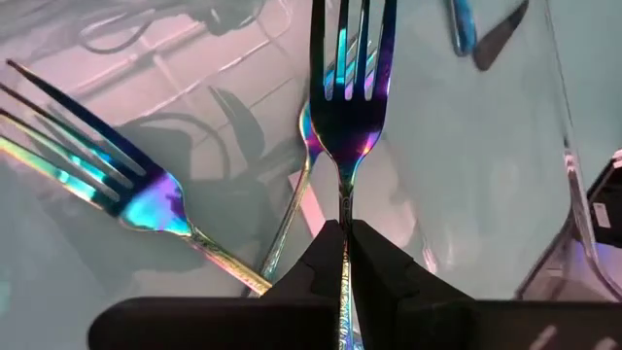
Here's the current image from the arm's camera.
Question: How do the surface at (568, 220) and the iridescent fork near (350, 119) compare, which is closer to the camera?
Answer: The iridescent fork near (350, 119) is closest.

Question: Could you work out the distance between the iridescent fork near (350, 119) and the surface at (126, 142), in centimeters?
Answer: roughly 8.6 centimeters

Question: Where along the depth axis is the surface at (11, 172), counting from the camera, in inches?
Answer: I'd say 4.4 inches.

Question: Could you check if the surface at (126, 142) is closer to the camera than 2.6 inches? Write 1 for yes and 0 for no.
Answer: 0

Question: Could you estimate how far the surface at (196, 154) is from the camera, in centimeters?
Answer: It's 13.8 centimeters away.

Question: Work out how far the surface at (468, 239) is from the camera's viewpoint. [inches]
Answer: 8.9 inches from the camera.

